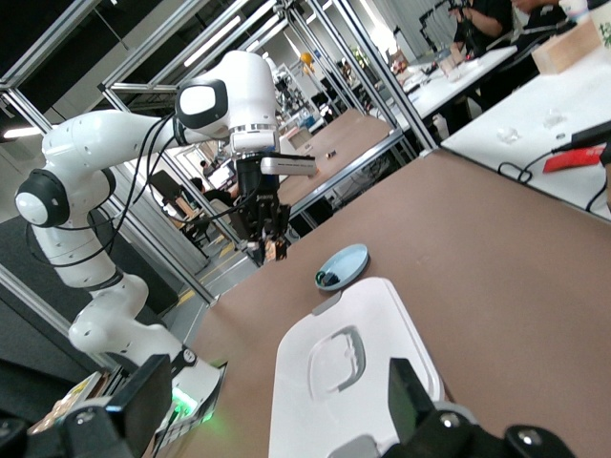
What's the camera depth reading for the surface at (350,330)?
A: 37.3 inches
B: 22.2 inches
B
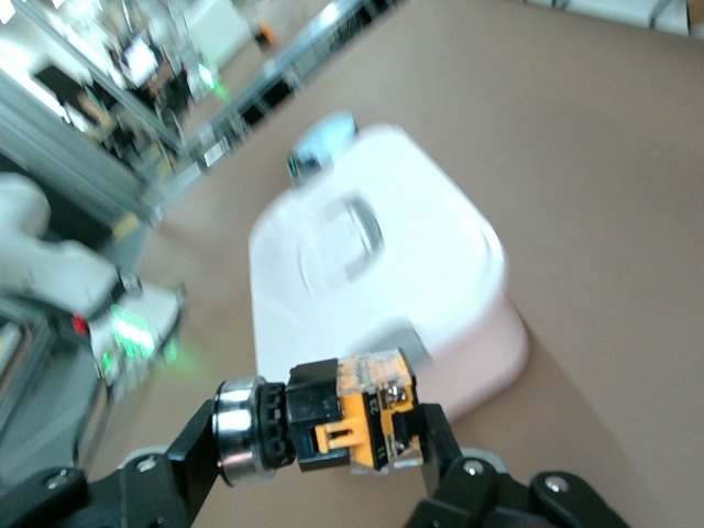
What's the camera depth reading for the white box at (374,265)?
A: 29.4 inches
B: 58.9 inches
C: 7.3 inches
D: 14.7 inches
D
